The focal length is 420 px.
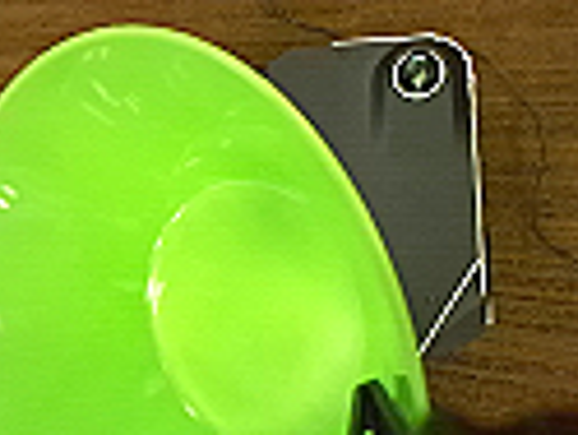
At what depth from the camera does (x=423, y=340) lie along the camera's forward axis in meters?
0.421

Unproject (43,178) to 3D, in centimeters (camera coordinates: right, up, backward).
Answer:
(-9.5, 1.5, -17.1)

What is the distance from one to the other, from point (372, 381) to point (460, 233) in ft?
1.069

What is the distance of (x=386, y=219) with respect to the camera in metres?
0.431

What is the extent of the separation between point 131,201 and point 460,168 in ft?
1.132

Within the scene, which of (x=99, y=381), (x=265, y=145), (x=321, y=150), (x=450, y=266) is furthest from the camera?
(x=450, y=266)

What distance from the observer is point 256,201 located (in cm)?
16.5

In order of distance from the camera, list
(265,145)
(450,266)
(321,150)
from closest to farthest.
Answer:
1. (321,150)
2. (265,145)
3. (450,266)

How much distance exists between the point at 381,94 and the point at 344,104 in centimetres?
4.3

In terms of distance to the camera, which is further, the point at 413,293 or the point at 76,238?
the point at 413,293

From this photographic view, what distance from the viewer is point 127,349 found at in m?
0.181

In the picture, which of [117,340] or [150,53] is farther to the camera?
[117,340]

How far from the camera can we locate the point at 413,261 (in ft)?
1.358

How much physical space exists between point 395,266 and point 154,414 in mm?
327

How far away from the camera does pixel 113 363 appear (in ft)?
0.585

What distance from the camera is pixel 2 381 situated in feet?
0.558

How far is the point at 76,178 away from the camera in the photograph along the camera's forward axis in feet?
0.570

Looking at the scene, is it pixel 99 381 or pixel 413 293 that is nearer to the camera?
pixel 99 381

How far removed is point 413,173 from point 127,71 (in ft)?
1.120

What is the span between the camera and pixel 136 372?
0.180 m

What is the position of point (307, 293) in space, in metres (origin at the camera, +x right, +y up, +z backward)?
(0.007, -0.028, -0.156)

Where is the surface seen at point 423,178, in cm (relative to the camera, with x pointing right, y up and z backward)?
(14.1, 4.1, -42.8)

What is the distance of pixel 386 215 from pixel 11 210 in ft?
1.092
